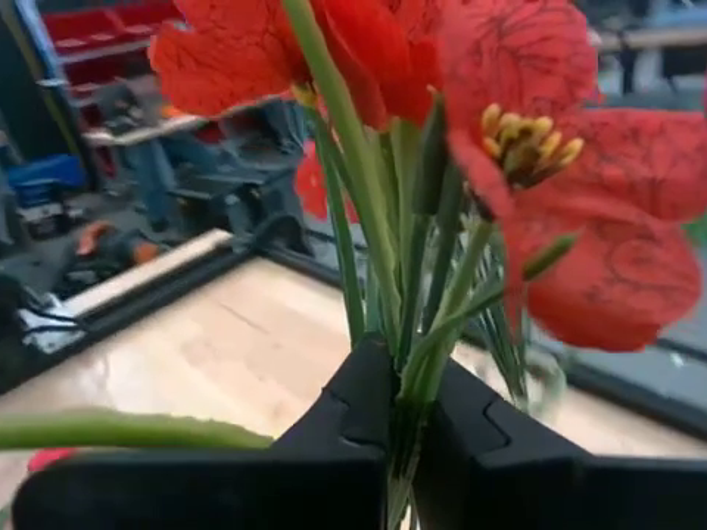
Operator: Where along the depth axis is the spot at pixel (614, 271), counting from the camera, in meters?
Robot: Around 0.07 m.
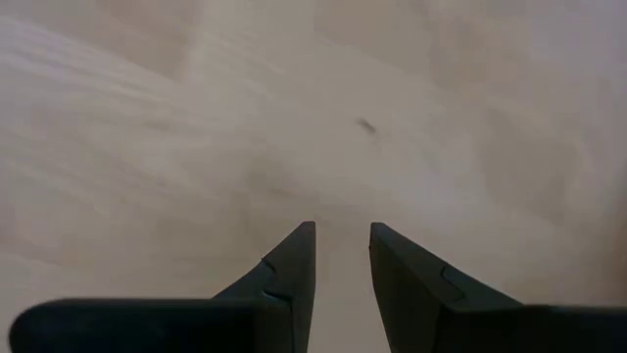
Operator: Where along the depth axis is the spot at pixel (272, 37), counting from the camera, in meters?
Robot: Around 0.16 m.
